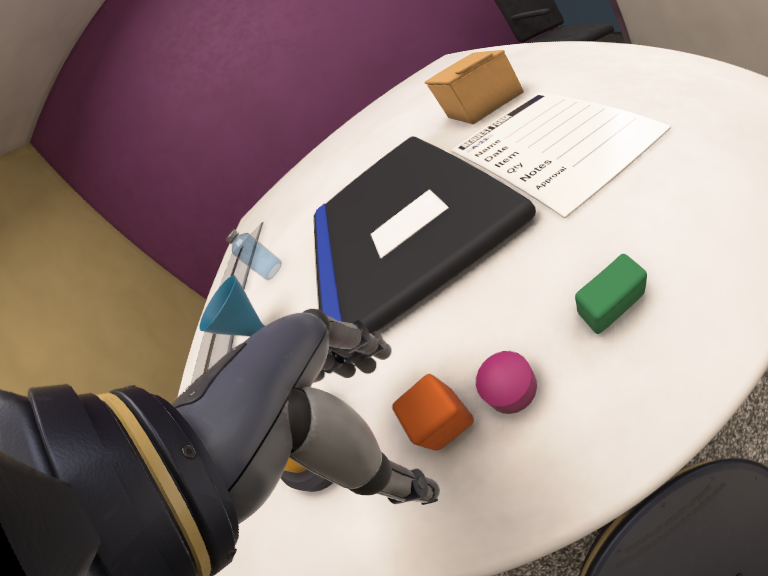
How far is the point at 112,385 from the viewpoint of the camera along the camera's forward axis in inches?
49.69

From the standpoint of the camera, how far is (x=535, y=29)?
3.897 ft

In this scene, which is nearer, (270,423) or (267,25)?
(270,423)

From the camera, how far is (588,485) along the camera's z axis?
0.398 feet

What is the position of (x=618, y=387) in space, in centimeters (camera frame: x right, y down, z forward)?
(15.4, 6.5, 14.4)

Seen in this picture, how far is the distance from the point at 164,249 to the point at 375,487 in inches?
113.07

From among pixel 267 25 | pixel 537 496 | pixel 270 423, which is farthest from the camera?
pixel 267 25

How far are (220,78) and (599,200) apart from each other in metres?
2.33

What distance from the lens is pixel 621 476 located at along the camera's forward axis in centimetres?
11.1

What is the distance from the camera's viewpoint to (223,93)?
1.57 meters

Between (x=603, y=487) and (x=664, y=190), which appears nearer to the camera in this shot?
(x=603, y=487)

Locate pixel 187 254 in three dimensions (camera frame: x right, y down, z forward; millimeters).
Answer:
(-1762, -300, 2240)

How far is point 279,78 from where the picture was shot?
1.62m

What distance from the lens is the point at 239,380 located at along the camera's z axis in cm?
8.0

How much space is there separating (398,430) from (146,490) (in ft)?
0.72

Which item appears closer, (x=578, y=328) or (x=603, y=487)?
(x=603, y=487)

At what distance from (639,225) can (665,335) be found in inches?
4.19

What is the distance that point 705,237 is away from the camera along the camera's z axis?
0.14m

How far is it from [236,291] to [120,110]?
2.46 m

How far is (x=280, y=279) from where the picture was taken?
0.58 m

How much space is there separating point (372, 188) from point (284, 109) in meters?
1.83

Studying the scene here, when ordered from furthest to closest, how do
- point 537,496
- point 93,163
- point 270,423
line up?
point 93,163 → point 537,496 → point 270,423

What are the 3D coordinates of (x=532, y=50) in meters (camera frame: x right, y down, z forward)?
(0.425, -0.680, 0.578)
